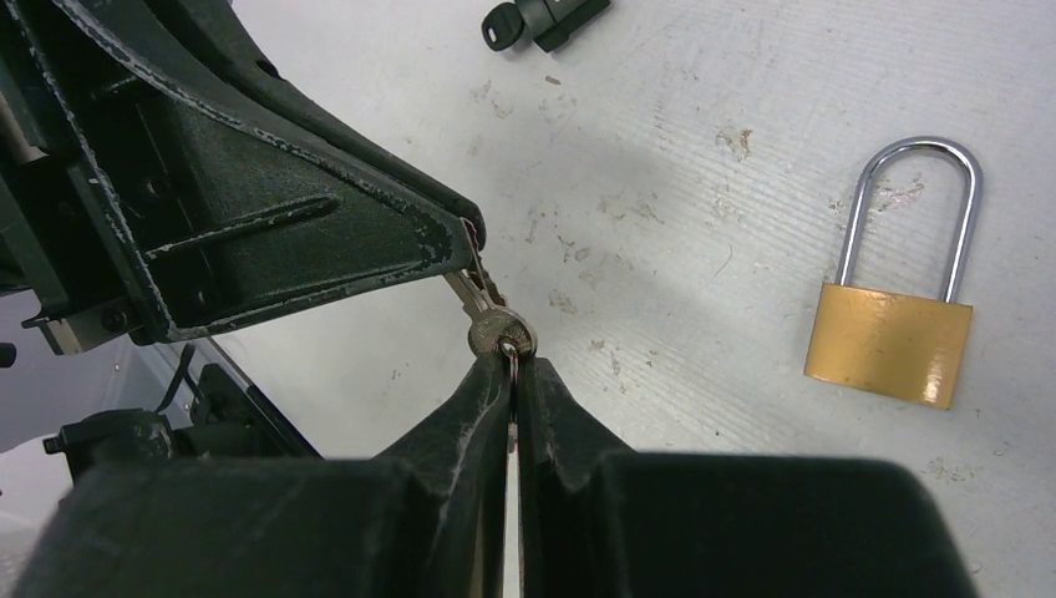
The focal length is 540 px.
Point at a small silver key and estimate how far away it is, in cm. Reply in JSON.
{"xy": [496, 332], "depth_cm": 14.5}
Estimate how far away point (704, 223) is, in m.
0.292
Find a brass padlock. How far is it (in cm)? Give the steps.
Pixel: (888, 345)
Edges: (876, 393), (935, 138)
Span in the image = √((935 − 876)² + (393 − 138)²) = 262 px
True span ≈ 11.6 cm
Depth = focal length × true span ÷ span in the image = 540 × 11.6 ÷ 262 = 23.9 cm
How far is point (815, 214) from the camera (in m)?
0.264
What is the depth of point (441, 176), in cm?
38.9
